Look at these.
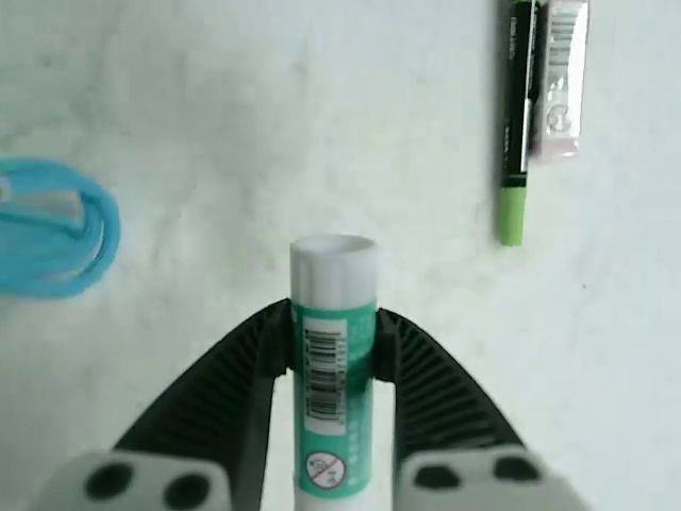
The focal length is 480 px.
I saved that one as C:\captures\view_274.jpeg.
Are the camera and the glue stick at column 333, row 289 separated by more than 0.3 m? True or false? false
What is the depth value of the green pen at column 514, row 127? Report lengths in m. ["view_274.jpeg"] Close to 0.188 m.
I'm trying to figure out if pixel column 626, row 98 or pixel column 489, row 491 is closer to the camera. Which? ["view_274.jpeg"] Pretty sure it's pixel column 489, row 491.
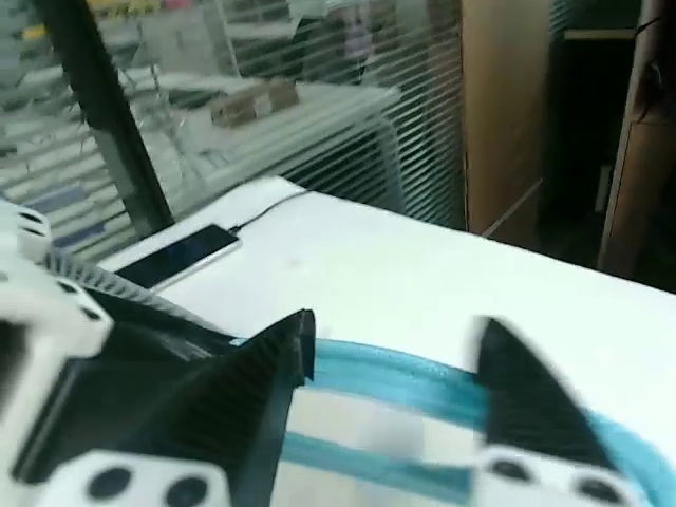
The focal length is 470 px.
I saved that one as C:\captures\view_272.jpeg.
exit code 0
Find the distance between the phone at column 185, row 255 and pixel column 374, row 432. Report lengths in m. They're about 0.308 m apart.
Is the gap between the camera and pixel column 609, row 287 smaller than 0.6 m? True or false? true
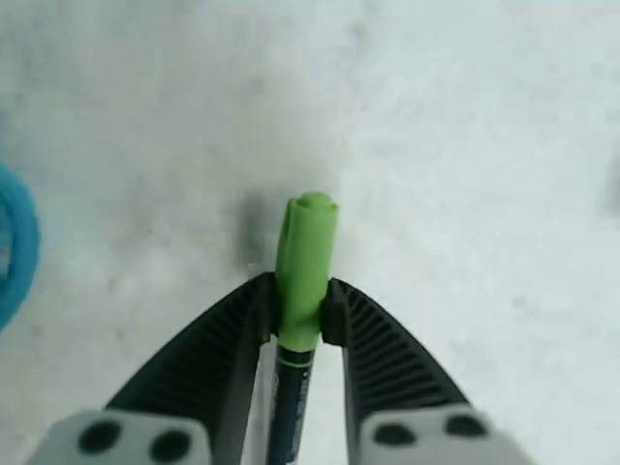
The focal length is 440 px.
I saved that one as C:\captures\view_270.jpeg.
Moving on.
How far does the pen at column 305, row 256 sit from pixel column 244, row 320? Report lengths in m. I'd say 0.023 m.
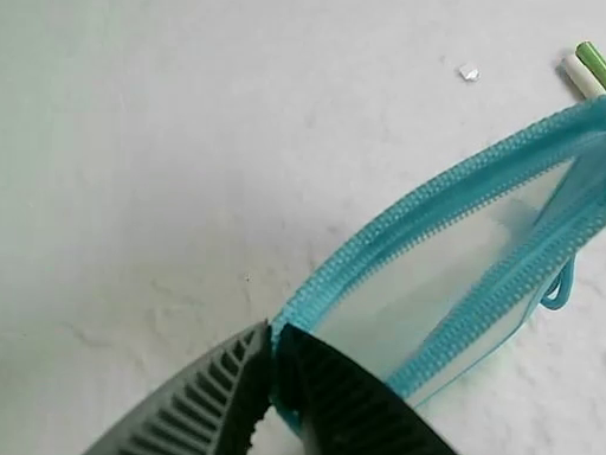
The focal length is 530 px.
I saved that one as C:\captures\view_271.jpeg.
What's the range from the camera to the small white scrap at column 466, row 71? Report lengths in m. The depth is 0.358 m.
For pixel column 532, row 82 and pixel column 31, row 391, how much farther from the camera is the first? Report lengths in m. 0.050 m behind.
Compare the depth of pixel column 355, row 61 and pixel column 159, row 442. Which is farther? Pixel column 355, row 61 is further.
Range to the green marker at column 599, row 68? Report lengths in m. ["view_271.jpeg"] Its depth is about 0.333 m.
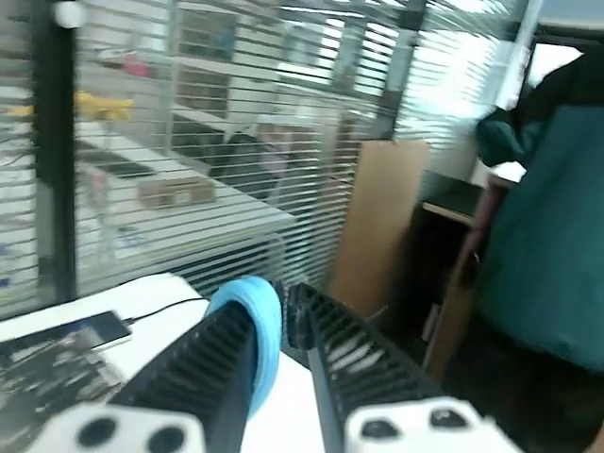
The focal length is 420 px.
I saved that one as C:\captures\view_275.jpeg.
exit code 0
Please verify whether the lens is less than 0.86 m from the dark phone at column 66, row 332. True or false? true
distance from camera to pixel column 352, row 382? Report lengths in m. 0.090 m, roughly.
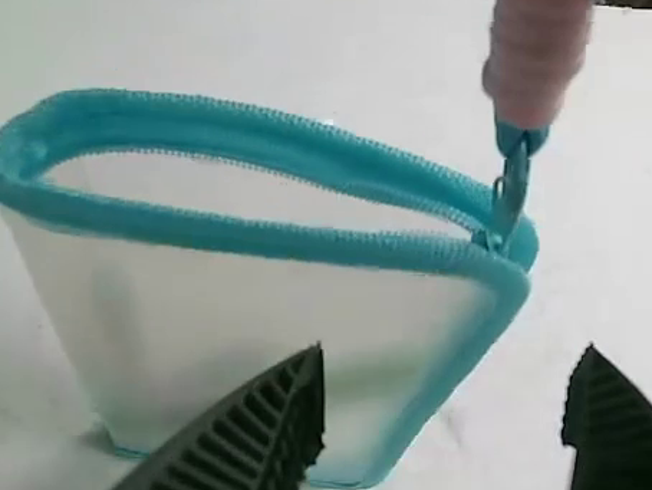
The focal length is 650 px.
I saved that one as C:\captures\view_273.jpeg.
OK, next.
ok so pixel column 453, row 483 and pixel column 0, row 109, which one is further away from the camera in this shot Pixel column 0, row 109 is deeper.
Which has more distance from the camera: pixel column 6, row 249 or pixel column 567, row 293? I think pixel column 567, row 293.
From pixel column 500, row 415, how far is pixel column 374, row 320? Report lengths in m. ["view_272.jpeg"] Approximately 0.324 m.
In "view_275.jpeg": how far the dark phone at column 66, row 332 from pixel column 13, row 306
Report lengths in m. 0.117 m
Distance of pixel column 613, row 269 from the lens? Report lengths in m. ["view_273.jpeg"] The depth is 0.436 m.
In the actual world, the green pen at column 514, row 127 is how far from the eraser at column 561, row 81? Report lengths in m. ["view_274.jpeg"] Around 0.023 m, point to point.
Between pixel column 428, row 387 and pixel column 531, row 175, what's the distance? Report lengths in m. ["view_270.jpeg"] 0.072 m or so.
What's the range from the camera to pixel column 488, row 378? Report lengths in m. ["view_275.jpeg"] Somewhere near 1.155 m.
